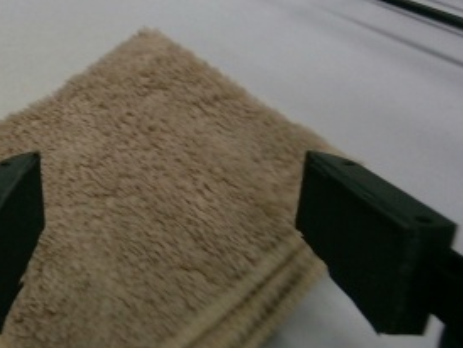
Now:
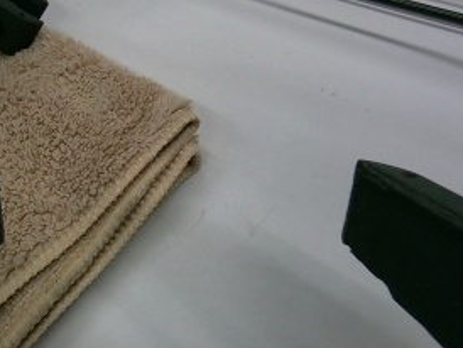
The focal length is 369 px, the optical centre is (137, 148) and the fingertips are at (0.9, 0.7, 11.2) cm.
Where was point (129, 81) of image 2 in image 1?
[284, 128]
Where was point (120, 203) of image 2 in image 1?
[283, 273]
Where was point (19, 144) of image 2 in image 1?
[154, 181]
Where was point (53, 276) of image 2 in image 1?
[206, 347]
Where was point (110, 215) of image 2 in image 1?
[271, 286]
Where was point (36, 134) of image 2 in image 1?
[174, 173]
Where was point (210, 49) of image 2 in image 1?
[352, 93]
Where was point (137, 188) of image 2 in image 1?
[301, 259]
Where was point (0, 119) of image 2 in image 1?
[130, 148]
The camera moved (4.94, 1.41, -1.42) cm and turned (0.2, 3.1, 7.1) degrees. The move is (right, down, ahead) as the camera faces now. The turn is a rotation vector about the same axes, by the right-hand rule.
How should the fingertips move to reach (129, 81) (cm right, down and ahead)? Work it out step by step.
Match in image 1: (284, 128)
Lens distortion: small
Without the rotation = (284, 128) rotated by (-0.2, -3.1, -7.1) degrees = (258, 113)
Disparity in x = 258 - 129 = 129 px
Pixels from centre = 258 - 137 = 121 px
Depth = (focal length * move right - pixels from centre * move ahead) / disparity = (369 * 4.94 - 121 * (-1.42)) / 129 = (1822.86 - (-171.82)) / 129 = 1994.68 / 129 = 15.5 cm
Right of the camera = (x - centre x) * depth / focal length = (129 - 137) * 15.5 / 369 = -0.3 cm
Down from the camera = (y - centre y) * depth / focal length = (81 - 148) * 15.5 / 369 = -2.8 cm
Offset = (right, down, depth) - fingertips = (-0.3, -2.8, 15.5) - (0.9, 0.7, 11.2) = (-1.2, -3.5, 4.3) cm
Is that point where the fingertips would close? no
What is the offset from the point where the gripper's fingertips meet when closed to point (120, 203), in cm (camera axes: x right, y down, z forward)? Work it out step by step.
Match in image 1: (283, 273)
Lens distortion: small
Without the rotation = (283, 273) rotated by (-0.2, -3.1, -7.1) degrees = (275, 254)
Disparity in x = 275 - 120 = 155 px
Pixels from centre = 275 - 137 = 138 px
Depth = (focal length * move right - pixels from centre * move ahead) / disparity = (369 * 4.94 - 138 * (-1.42)) / 155 = (1822.86 - (-195.96)) / 155 = 2018.82 / 155 = 13.0 cm
Right of the camera = (x - centre x) * depth / focal length = (120 - 137) * 13.0 / 369 = -0.6 cm
Down from the camera = (y - centre y) * depth / focal length = (203 - 148) * 13.0 / 369 = 1.9 cm
Offset = (right, down, depth) - fingertips = (-0.6, 1.9, 13.0) - (0.9, 0.7, 11.2) = (-1.5, 1.2, 1.8) cm
Is that point where the fingertips would close? maybe
